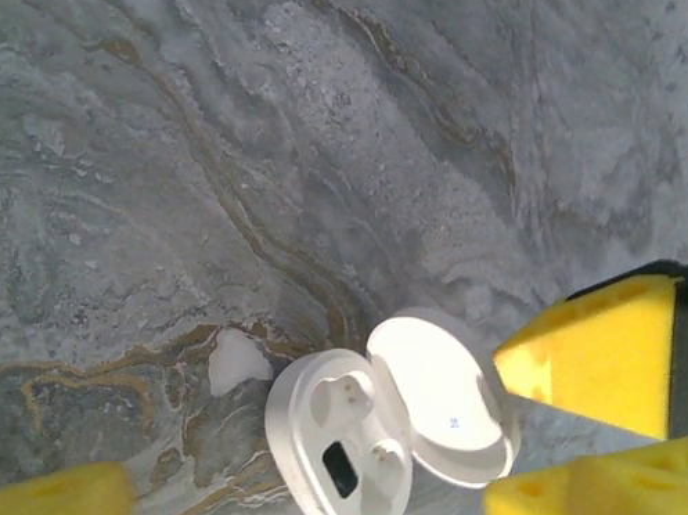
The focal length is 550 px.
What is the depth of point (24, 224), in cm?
12.2
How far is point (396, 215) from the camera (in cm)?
21.8
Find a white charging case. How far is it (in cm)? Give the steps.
Position in the image: (345, 457)
Endpoints: (283, 478), (496, 371)
Span in the image = √((496 - 283)² + (478 - 371)²) = 238 px
Actual span ≈ 6.6 cm
Distance = focal length × actual span / span in the image = 550 × 6.6 / 238 = 15.3 cm
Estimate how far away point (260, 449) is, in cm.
15.6
